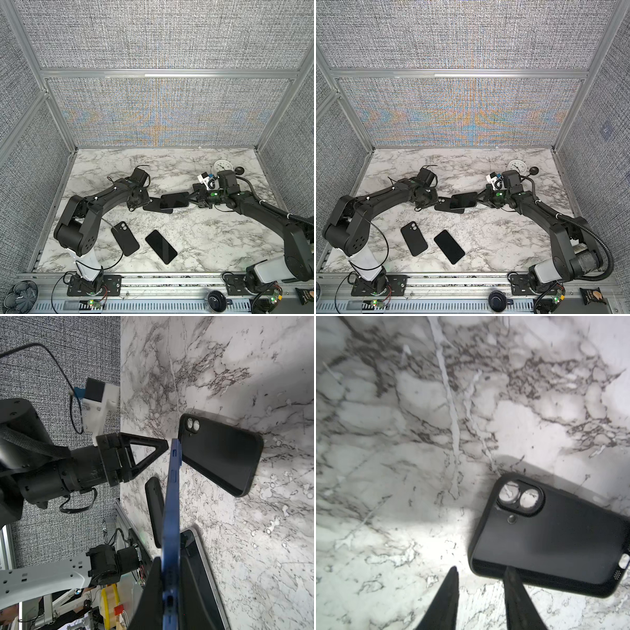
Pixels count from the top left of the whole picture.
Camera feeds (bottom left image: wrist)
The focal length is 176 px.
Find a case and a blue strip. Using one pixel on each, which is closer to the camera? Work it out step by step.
Case: pixel (221, 454), depth: about 23.6 cm
Blue strip: pixel (171, 523), depth: about 8.1 cm
Depths: 8.1 < 23.6
Closer: blue strip
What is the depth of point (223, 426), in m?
0.229
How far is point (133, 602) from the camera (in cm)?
62.8
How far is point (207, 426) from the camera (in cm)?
25.4
